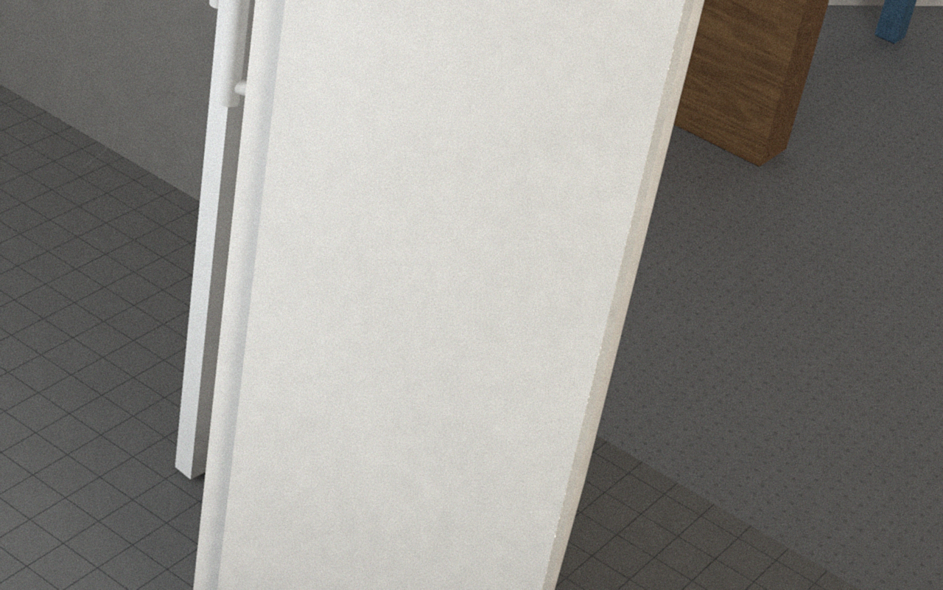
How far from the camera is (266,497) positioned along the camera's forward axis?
0.961m

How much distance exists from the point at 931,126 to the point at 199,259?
8.516 feet

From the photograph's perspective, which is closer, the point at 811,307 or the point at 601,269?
the point at 601,269

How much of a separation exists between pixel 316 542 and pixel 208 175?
8.10 inches

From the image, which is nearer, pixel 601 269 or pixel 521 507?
pixel 601 269

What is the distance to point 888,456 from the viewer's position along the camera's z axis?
2658 mm

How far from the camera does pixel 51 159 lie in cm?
140.9

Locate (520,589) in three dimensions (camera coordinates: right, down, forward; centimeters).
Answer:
(2.4, 14.3, 95.7)

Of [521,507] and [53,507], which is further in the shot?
[53,507]

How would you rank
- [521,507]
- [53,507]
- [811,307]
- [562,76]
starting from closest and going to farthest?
[562,76] < [521,507] < [53,507] < [811,307]

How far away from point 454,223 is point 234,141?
212mm

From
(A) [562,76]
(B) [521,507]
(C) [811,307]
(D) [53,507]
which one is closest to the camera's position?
(A) [562,76]

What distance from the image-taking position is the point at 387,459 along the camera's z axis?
93.2 cm

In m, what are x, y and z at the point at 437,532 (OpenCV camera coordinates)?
(-0.016, 0.114, 0.949)

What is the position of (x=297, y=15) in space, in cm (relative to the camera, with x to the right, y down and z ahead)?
(-7.2, -11.5, 81.6)

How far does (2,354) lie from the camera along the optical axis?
1.220m

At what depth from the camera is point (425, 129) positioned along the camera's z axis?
2.727ft

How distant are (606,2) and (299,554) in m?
0.342

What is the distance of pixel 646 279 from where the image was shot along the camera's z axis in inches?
115.00

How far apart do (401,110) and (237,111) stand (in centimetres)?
20.7

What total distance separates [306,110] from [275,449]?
0.610 ft

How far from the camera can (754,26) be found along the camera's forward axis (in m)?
3.148

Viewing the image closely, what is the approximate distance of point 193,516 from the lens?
1.127m
